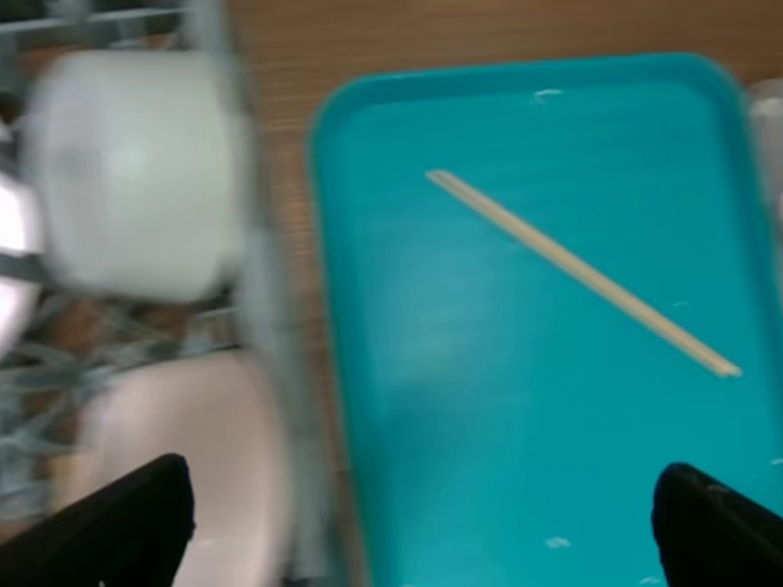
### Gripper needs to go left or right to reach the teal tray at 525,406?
I'd say right.

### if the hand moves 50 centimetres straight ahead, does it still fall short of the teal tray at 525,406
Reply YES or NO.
NO

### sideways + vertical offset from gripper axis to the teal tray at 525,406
Shift 6.3 centimetres to the right and 14.0 centimetres down.

